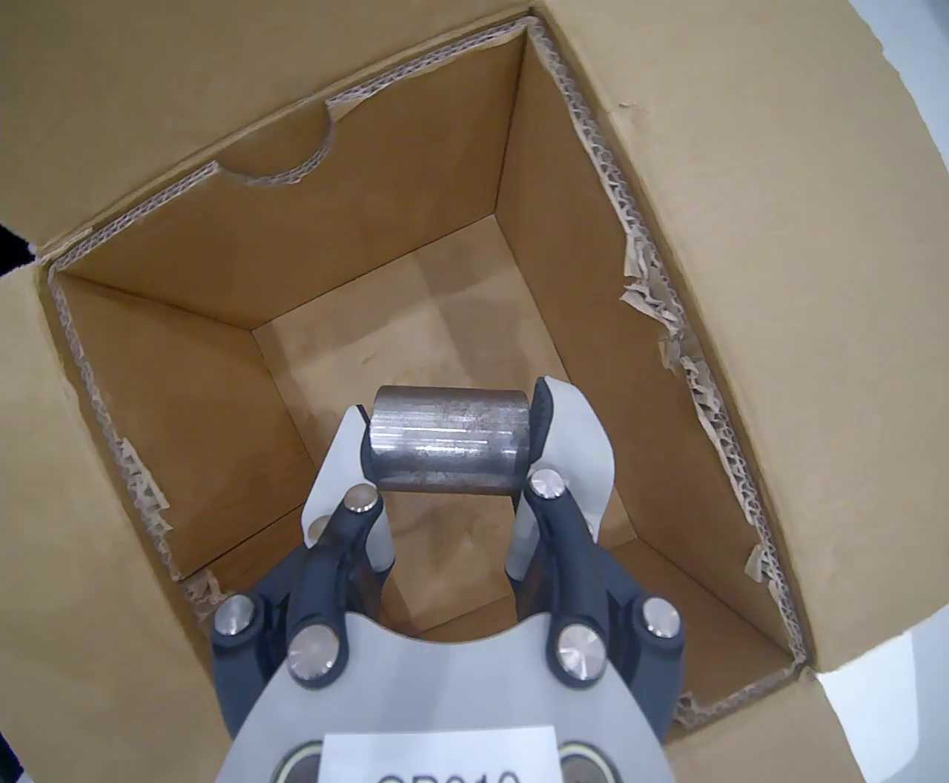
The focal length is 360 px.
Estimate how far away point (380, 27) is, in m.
0.110
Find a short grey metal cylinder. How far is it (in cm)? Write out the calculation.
Position in the image: (446, 439)
Edges: (444, 493), (449, 388)
Apparent span = sqrt((449 - 444)^2 + (493 - 388)^2) = 105 px
True span ≈ 3.4 cm
Depth = focal length * true span / apparent span = 360 * 3.4 / 105 = 11.7 cm
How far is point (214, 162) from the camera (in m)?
0.130
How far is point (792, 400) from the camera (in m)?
0.130
